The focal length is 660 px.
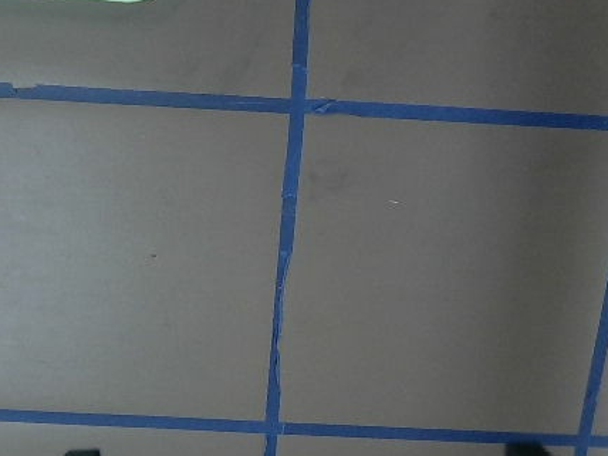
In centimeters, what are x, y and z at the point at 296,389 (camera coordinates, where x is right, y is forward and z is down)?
(-0.6, 48.6, 11.9)

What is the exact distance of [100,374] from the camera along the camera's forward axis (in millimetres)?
469

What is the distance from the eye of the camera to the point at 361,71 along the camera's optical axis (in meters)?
0.438

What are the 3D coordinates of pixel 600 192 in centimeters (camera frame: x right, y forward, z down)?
(20.4, 47.4, -2.5)

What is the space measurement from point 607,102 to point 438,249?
0.148 metres

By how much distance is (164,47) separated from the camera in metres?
0.422

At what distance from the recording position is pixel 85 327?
460 millimetres

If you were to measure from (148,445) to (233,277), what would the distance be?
0.146 m

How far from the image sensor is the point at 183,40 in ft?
1.384

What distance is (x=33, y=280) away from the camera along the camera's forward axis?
0.449 meters

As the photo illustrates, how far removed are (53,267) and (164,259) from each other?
3.06 inches

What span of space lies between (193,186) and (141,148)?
4.4 centimetres

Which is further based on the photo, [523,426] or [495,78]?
[523,426]

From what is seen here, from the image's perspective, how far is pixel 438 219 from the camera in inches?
18.38

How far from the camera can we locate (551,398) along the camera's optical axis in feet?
1.665

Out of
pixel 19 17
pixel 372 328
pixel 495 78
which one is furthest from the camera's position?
pixel 372 328

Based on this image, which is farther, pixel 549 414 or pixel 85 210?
pixel 549 414

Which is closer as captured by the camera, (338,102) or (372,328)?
(338,102)

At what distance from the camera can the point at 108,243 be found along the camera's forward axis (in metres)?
0.448

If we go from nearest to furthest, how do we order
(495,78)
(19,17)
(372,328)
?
(19,17) → (495,78) → (372,328)

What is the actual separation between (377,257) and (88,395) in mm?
232

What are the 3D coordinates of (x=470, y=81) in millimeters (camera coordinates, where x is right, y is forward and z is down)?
(110, 447, -97)

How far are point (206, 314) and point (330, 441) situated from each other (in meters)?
0.136
